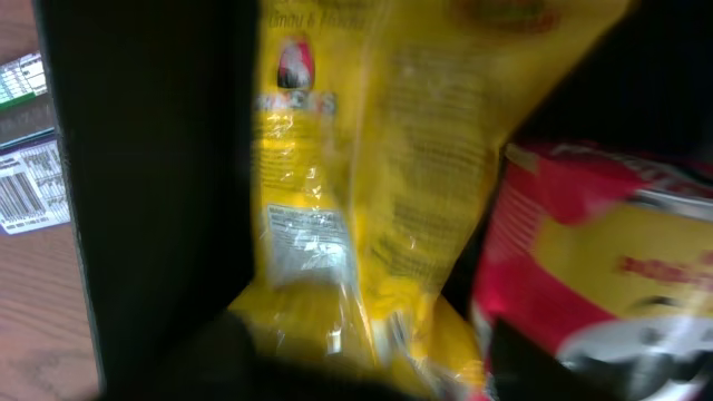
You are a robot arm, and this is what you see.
To aim straight at the can, how far up or down in the tool frame should the gripper travel, in mm? No need to be exact. -> 19 millimetres up.
how far away is the can from the camera in this shot
(in mm) No need to be exact. -> Approximately 85 millimetres.
What lateral offset separates the can from the gripper's fingertips, in mm? No need to be exact. -> 57 millimetres right.
